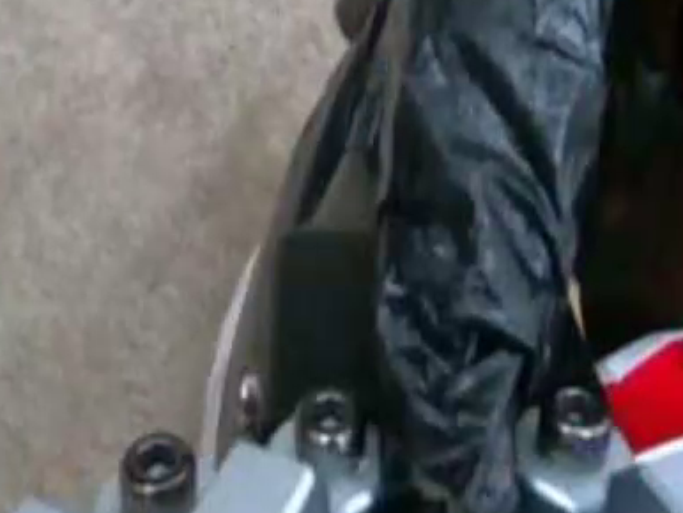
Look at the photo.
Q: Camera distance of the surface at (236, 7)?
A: Estimated at 36.6 centimetres.
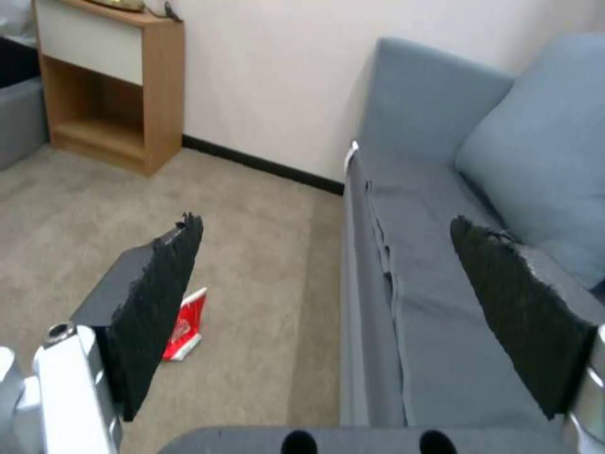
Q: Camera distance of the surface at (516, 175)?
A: Estimated at 83.3 centimetres.
